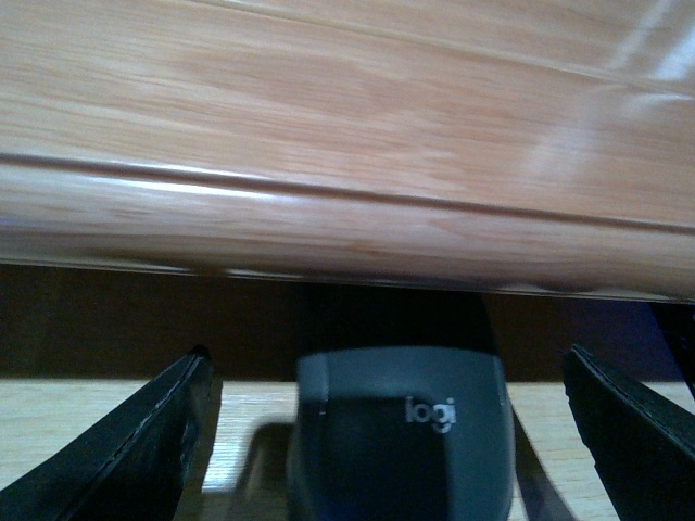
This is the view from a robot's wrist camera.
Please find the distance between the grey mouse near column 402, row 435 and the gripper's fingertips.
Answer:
I estimate 1.7cm.
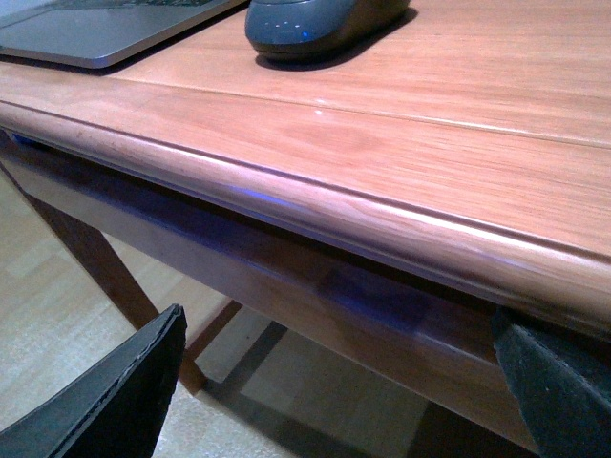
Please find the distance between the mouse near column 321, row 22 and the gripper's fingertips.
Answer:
I estimate 13.7cm.
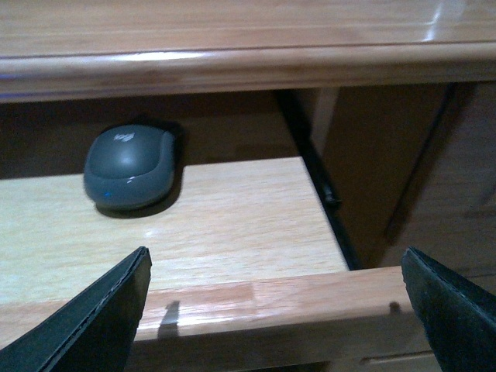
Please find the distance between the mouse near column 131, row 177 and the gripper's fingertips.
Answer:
I estimate 11.1cm.
